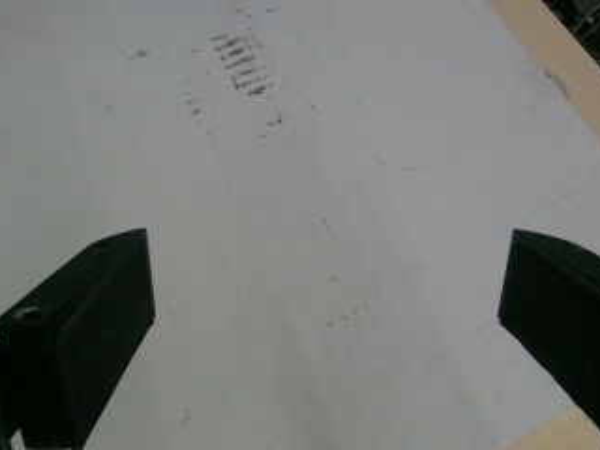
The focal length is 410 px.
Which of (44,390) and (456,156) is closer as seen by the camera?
(44,390)

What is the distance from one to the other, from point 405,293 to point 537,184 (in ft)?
0.503

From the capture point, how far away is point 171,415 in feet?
0.798

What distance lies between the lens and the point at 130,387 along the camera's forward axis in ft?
0.806

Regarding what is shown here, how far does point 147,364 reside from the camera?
0.251m

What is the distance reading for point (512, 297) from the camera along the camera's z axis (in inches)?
3.61

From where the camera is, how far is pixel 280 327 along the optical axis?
0.271 m

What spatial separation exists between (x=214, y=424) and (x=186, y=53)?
289 mm

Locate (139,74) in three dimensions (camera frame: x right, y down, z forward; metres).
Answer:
(-0.132, -0.124, 0.330)

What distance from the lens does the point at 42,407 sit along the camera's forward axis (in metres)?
0.062

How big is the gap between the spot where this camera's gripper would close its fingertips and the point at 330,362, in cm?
17.5

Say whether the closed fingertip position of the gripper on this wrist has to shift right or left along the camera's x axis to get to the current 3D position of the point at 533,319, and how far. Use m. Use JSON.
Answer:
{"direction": "right", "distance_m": 0.043}

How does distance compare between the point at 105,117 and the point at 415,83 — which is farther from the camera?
the point at 415,83

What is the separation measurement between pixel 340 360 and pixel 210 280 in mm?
101

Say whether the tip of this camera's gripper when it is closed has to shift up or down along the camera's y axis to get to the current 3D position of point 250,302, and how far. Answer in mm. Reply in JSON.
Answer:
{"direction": "down", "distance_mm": 46}

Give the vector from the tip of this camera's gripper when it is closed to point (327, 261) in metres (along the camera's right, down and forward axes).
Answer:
(0.014, 0.020, 0.179)

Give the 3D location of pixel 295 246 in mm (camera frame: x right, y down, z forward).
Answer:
(-4, 15, 292)

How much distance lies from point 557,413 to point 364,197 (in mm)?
194

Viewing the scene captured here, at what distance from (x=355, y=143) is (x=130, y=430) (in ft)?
0.837

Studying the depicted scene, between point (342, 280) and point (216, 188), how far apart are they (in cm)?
11.4

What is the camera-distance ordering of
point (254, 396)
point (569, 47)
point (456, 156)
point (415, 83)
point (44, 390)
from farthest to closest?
point (569, 47), point (415, 83), point (456, 156), point (254, 396), point (44, 390)

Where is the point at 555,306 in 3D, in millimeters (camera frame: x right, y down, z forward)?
(49, 16, 79)

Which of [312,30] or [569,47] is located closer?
[312,30]

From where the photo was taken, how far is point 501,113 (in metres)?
0.363

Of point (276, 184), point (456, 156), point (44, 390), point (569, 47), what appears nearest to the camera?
point (44, 390)

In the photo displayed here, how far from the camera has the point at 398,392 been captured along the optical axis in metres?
0.265

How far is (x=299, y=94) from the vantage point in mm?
342
